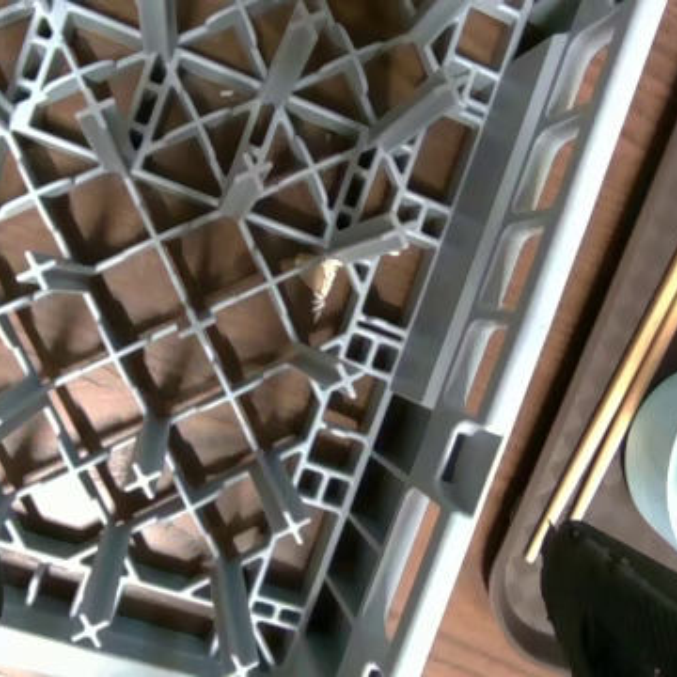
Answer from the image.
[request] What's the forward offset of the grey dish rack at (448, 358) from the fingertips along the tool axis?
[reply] 153 mm.
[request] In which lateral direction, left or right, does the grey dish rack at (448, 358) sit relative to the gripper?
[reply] Right.
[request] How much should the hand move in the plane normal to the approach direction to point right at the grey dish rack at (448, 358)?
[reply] Right: 75 mm, then down: 46 mm.
